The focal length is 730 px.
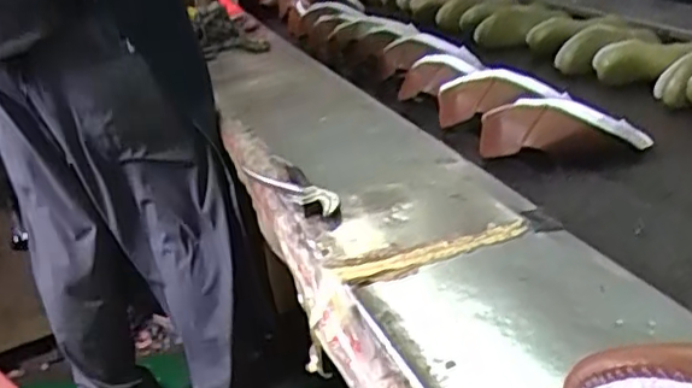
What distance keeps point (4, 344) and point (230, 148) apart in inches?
35.32

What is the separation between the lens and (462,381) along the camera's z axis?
508mm

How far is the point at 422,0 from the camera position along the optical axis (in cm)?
159.5

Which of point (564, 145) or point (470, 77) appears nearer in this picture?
point (564, 145)

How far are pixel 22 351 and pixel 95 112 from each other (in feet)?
2.492

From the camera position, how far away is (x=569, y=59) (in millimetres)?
1150

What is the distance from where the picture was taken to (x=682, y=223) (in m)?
0.728

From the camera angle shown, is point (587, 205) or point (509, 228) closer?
point (509, 228)

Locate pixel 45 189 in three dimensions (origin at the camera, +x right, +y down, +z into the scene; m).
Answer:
(-0.552, -0.008, 1.333)

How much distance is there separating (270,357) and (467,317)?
1.136 metres

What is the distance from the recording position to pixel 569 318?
544mm

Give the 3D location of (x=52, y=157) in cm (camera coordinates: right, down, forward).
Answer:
(-51.9, -6.5, 128.5)

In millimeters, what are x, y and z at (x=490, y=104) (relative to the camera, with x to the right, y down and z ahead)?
(187, -116, 941)

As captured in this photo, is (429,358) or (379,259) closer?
(429,358)

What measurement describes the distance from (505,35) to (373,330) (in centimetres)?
88.5

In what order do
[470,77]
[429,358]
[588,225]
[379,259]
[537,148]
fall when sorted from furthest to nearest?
1. [470,77]
2. [537,148]
3. [588,225]
4. [379,259]
5. [429,358]

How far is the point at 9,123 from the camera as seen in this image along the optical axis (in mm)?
1262

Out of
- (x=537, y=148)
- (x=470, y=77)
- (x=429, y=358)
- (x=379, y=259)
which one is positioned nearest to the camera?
(x=429, y=358)

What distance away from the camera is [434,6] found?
1350 millimetres

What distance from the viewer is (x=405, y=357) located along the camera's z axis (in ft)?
1.764

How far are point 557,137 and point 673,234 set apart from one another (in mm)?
190

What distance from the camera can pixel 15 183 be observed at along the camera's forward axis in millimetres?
1380

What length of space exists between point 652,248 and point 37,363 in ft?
4.670
